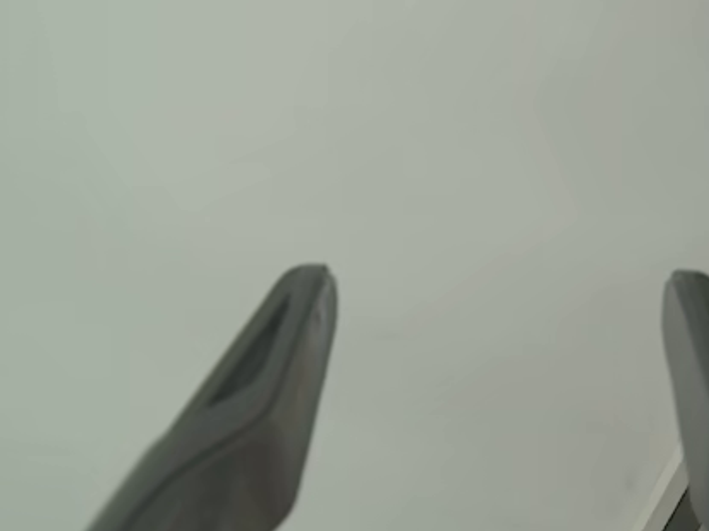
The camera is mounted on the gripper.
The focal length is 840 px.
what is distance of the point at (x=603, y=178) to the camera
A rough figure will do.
0.62 m
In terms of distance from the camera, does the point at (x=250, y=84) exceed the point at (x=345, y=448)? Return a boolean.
false
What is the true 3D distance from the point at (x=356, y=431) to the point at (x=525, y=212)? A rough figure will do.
0.26 m
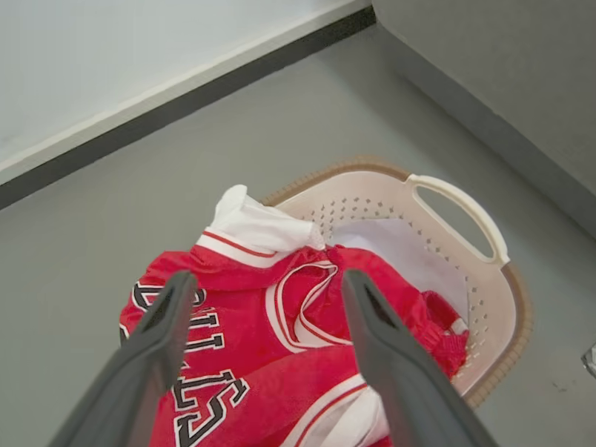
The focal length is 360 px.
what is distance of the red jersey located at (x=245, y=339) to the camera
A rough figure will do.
0.32 m
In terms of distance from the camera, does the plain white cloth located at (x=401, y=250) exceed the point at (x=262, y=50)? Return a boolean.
false
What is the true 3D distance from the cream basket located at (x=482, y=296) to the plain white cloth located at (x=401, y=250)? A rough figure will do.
0.10 m
